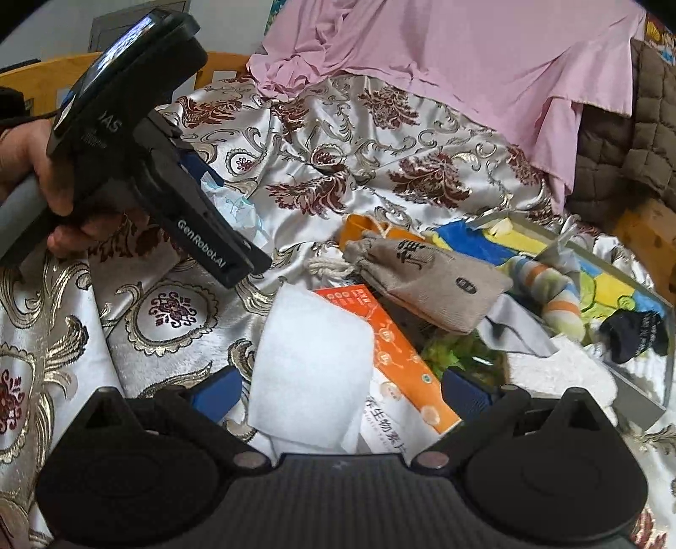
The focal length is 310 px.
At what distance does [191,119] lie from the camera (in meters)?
0.435

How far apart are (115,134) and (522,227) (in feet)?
1.834

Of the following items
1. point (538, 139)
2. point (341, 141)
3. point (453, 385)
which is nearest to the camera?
point (453, 385)

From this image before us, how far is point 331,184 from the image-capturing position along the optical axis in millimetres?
406

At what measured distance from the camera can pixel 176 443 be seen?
0.180ft

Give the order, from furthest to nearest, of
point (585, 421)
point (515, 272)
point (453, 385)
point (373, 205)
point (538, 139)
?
point (538, 139) > point (373, 205) > point (515, 272) > point (453, 385) > point (585, 421)

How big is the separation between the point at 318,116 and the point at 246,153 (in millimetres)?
217

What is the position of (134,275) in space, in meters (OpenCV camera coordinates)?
(-0.154, -0.013, 0.196)

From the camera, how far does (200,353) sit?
0.578 ft

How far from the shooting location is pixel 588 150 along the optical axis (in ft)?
1.919

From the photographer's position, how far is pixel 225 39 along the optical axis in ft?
3.139

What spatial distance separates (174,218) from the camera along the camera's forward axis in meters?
0.139

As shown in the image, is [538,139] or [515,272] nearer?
[515,272]

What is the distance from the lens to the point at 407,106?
65.2cm

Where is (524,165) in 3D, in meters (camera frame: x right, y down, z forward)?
(0.438, -0.309, 0.616)

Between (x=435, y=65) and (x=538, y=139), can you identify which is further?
(x=435, y=65)

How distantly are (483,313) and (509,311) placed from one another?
0.090ft

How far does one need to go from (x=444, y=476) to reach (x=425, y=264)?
6.96 inches

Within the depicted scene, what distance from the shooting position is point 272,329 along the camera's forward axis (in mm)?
166

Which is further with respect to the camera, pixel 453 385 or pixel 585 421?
pixel 453 385

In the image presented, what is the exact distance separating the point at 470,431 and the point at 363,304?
16.0 centimetres

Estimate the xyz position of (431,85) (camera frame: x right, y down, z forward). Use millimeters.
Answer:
(243, -566, 693)

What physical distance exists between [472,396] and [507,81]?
1.123m
